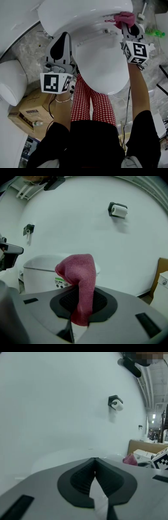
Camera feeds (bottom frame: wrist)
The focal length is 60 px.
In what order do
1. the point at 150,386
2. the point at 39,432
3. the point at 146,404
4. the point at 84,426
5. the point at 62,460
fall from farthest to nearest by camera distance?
1. the point at 146,404
2. the point at 150,386
3. the point at 84,426
4. the point at 62,460
5. the point at 39,432

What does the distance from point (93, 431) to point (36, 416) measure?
404 millimetres

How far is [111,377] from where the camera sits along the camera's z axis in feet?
1.82

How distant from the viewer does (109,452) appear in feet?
2.37

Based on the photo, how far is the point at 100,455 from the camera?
2.071 ft

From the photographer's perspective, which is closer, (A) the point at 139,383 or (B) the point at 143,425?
(A) the point at 139,383

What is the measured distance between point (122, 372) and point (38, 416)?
1.44m

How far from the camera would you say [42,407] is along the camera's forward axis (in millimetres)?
300

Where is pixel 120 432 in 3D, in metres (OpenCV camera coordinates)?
(0.513, -0.038, 0.830)

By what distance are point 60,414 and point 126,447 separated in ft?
4.01

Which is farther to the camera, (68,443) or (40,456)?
(68,443)

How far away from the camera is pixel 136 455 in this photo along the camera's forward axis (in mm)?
718

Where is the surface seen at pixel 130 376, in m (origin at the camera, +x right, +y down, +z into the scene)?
(1.099, -1.420, 0.941)

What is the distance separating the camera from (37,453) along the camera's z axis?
1.076ft

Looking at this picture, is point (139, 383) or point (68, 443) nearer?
point (68, 443)

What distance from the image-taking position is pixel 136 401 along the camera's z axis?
1.26 m

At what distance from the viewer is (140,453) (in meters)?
0.72

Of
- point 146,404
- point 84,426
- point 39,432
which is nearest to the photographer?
point 39,432

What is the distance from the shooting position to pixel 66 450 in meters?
0.42

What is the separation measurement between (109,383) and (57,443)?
0.78 m

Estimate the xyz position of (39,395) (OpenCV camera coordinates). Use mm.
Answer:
(-241, -199, 276)

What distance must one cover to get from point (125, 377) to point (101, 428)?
118.8 centimetres

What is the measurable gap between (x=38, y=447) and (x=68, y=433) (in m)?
0.19
